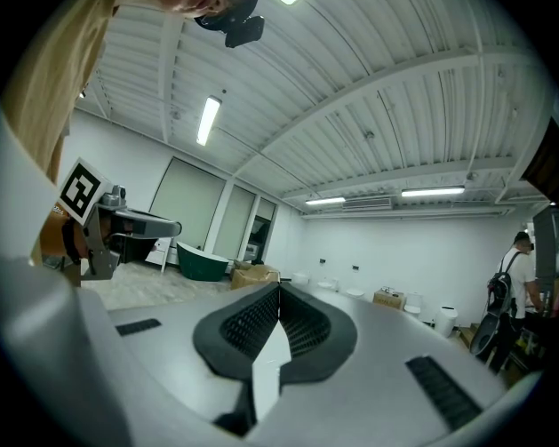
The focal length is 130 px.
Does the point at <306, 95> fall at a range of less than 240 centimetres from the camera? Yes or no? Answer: Yes.
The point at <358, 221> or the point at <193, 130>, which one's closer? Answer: The point at <193, 130>.
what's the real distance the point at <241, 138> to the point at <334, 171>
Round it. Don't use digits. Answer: One hundred ninety-three centimetres.
